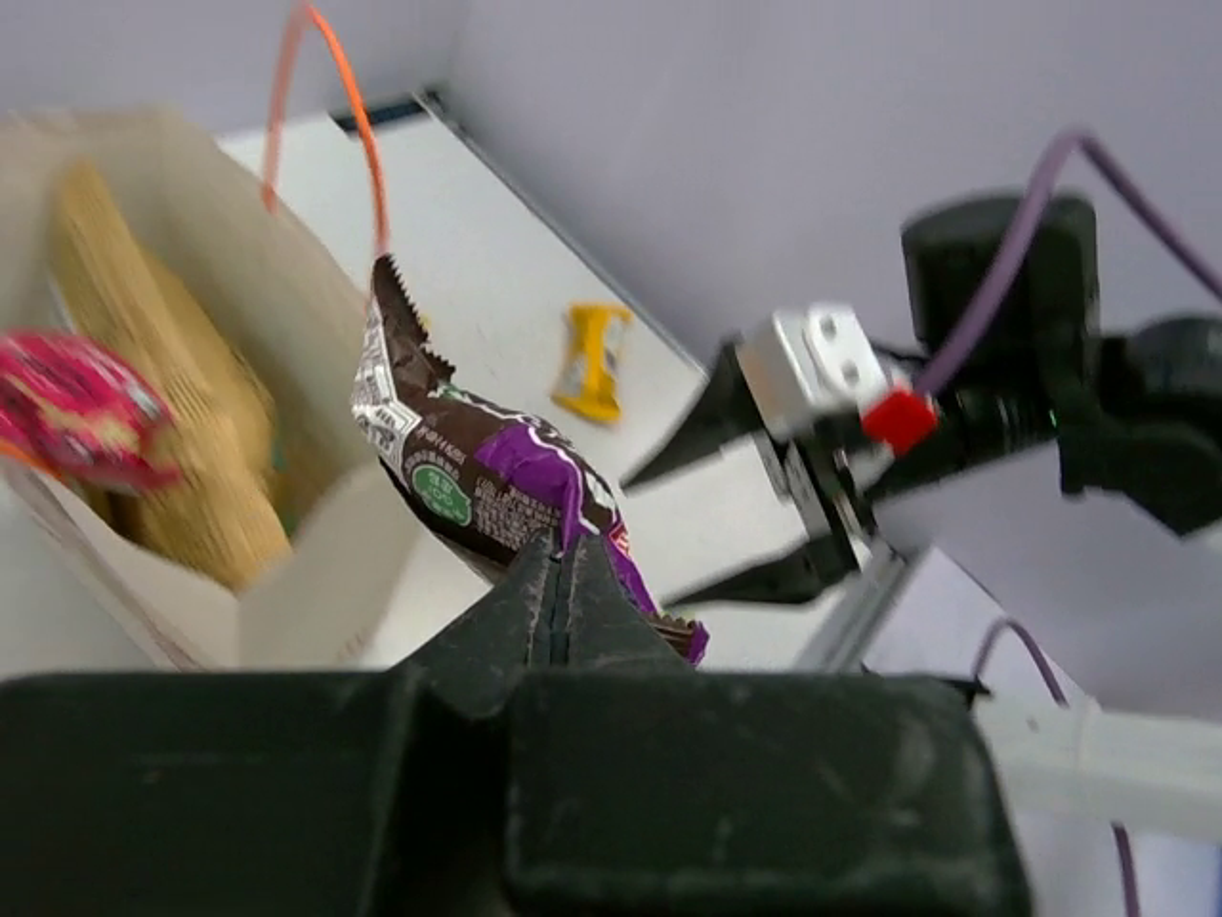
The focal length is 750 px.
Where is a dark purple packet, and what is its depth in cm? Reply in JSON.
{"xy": [485, 472], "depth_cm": 16.1}
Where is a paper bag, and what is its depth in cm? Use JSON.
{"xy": [264, 277], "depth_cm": 35.0}
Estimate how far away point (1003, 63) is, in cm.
53.1
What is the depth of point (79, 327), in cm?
30.9
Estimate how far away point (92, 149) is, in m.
0.332
